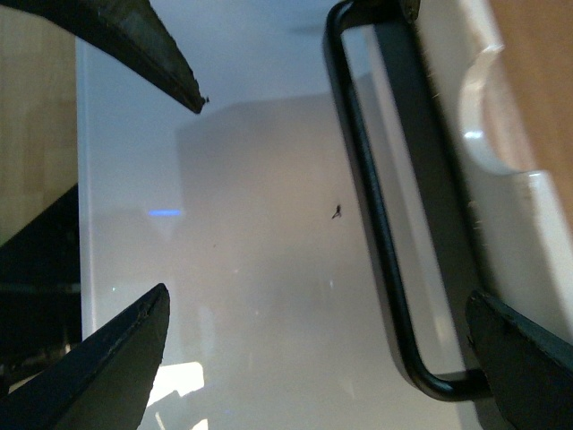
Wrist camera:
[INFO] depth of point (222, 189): 30 centimetres
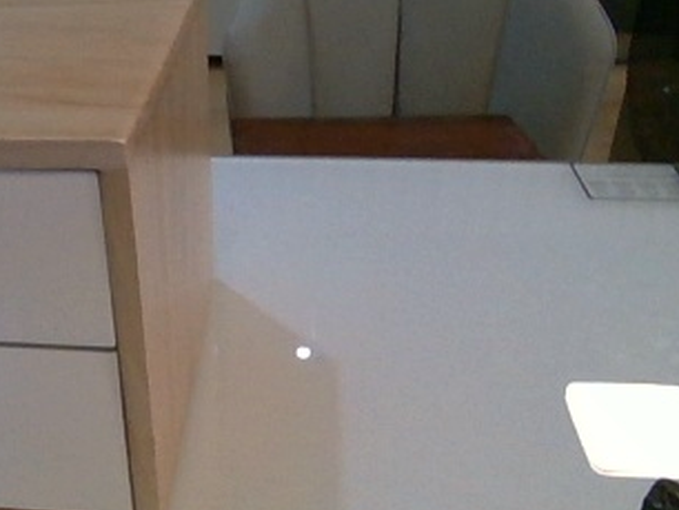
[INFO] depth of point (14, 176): 32 centimetres
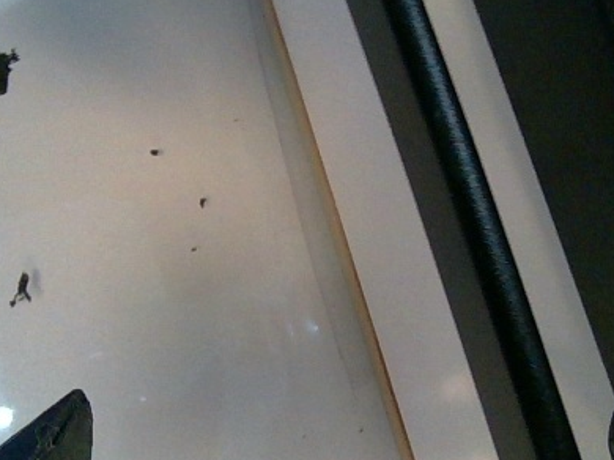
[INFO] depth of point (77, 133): 25 centimetres
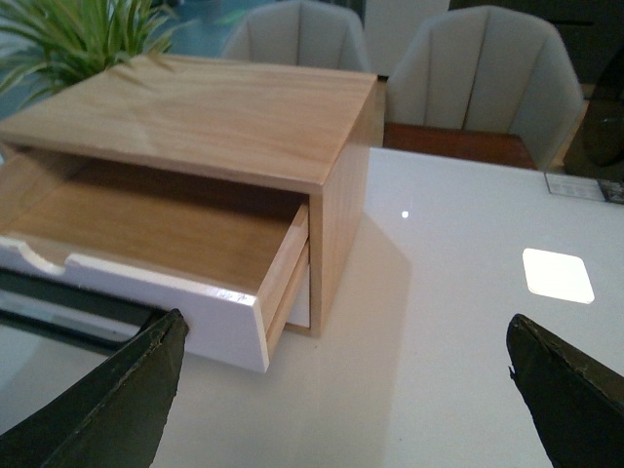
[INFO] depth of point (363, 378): 42 centimetres
